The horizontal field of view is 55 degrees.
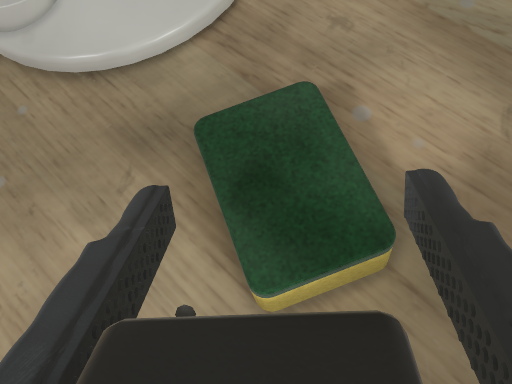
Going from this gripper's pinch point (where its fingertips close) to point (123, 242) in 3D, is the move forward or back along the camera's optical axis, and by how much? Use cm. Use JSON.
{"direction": "back", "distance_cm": 3.5}

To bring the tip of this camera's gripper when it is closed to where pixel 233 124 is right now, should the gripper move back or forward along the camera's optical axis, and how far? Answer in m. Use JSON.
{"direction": "forward", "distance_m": 0.066}

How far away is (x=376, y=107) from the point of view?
0.27 metres

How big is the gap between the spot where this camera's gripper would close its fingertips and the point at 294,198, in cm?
4.5

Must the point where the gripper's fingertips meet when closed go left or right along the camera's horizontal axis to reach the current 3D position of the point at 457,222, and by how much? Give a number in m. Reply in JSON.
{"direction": "right", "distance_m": 0.041}

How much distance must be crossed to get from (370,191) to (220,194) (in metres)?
0.07

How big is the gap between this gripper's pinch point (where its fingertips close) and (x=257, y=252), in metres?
0.04

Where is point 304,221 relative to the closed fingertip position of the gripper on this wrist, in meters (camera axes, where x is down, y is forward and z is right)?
(0.010, 0.039, 0.010)

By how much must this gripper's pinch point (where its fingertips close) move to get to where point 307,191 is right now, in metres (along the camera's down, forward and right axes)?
(-0.003, 0.045, 0.012)

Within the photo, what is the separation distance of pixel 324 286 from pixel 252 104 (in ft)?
0.30

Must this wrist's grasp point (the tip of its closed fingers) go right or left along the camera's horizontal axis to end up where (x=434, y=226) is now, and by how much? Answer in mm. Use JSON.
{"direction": "right", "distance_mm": 36}

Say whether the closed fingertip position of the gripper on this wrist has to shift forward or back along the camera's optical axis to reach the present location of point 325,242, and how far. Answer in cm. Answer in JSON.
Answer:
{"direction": "forward", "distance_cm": 3.3}

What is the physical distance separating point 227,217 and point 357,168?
0.06m

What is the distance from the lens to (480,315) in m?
0.10

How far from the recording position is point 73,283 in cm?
11.6

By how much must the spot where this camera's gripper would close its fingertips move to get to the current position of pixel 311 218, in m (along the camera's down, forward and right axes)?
(0.009, 0.039, 0.013)

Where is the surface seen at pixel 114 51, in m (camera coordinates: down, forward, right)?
(-0.083, 0.291, -0.084)

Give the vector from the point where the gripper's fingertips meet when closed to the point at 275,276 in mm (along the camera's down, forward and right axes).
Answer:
(31, 29, -2)

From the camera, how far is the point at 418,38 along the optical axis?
11.24 inches

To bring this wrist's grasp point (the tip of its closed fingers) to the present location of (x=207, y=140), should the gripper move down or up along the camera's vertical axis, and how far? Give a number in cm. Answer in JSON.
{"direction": "up", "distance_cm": 2.7}
